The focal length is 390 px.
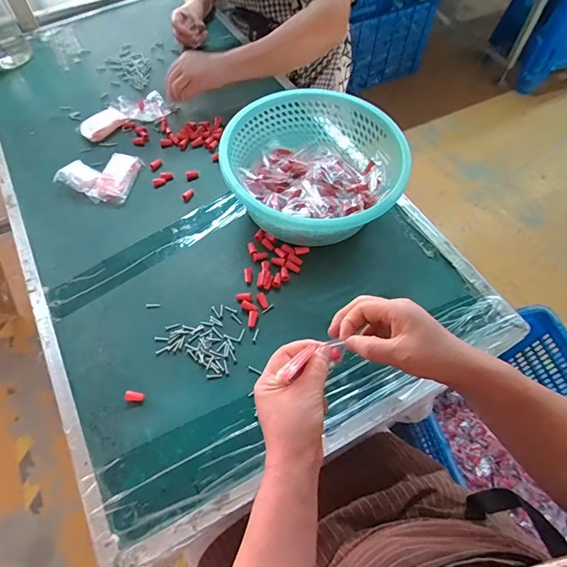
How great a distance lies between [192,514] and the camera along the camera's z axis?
435 millimetres

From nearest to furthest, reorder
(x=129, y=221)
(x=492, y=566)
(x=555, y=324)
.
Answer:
(x=492, y=566)
(x=129, y=221)
(x=555, y=324)

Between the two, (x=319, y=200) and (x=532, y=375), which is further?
(x=532, y=375)

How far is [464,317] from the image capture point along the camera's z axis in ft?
1.852

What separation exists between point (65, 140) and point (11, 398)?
939 mm

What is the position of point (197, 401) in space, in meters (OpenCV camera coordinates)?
(-0.112, 0.153, 0.499)

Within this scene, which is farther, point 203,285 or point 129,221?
point 129,221

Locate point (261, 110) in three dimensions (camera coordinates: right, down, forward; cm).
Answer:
(-3.6, -28.0, 64.3)

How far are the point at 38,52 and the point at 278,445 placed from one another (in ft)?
3.550

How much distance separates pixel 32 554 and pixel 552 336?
1508 mm

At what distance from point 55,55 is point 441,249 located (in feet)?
3.200

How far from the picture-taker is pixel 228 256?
619 millimetres

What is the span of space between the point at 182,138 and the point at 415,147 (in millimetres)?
1423

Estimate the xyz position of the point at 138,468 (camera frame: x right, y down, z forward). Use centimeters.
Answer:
(-17.3, 22.1, 45.6)

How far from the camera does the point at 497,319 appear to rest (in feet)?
1.844

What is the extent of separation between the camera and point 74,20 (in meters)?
1.004

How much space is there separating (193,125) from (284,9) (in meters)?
0.351

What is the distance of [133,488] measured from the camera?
1.463ft

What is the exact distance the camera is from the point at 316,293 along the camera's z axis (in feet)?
1.956

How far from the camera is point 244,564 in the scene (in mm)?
299

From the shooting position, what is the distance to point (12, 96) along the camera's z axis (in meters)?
0.863

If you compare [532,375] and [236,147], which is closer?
[236,147]

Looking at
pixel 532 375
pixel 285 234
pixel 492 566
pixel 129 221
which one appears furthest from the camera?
pixel 532 375
